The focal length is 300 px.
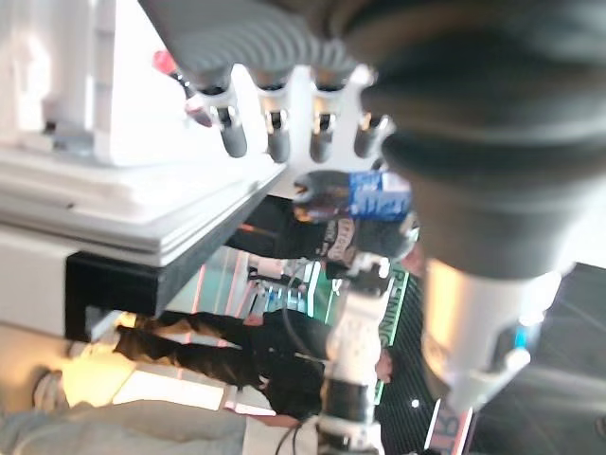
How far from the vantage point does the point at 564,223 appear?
63mm

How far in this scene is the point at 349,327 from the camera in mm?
333

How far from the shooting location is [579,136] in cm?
5.1

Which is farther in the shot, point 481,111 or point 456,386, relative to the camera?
point 456,386

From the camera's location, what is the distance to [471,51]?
0.158 feet

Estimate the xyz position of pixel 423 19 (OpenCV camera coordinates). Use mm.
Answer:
(19, -37, 49)

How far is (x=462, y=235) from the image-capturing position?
0.237ft

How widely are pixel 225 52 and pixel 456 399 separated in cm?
14.1

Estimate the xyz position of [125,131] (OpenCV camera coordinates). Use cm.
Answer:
(-12.9, -8.0, 21.1)

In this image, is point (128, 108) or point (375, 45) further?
point (128, 108)

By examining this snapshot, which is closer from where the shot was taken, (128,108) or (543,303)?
(543,303)

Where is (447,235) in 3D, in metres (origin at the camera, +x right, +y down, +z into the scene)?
(0.035, -0.002, 0.075)

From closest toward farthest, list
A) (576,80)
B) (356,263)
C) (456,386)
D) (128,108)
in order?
(576,80), (456,386), (128,108), (356,263)

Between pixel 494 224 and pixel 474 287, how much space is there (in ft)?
0.077

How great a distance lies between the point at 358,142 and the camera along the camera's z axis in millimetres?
171

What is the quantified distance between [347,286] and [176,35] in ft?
1.006

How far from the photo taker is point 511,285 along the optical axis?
7.7 centimetres

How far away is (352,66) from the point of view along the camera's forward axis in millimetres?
92

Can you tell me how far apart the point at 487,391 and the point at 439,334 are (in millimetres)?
31

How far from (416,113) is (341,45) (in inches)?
1.03

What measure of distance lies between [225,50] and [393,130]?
0.050 meters

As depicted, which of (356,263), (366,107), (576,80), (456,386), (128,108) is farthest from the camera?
(356,263)

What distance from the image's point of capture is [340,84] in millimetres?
134
